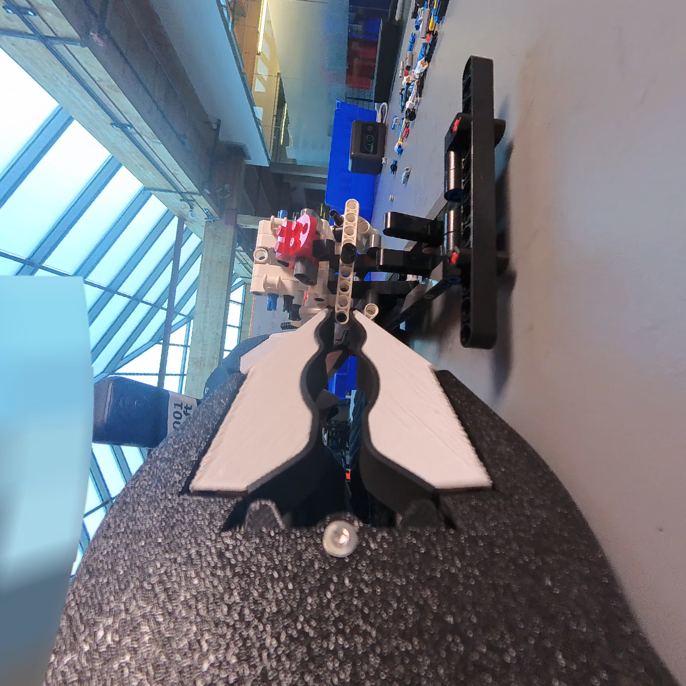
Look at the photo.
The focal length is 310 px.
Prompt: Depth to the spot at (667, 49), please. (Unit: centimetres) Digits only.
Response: 5.4

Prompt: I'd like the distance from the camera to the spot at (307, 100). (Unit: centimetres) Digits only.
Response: 467.1

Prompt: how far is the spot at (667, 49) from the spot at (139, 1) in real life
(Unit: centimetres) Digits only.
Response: 551.8

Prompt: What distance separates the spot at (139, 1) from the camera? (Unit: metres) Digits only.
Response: 3.389

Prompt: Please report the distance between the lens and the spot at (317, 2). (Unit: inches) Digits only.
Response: 134.4

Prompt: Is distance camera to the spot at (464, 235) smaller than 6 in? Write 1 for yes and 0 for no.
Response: 1

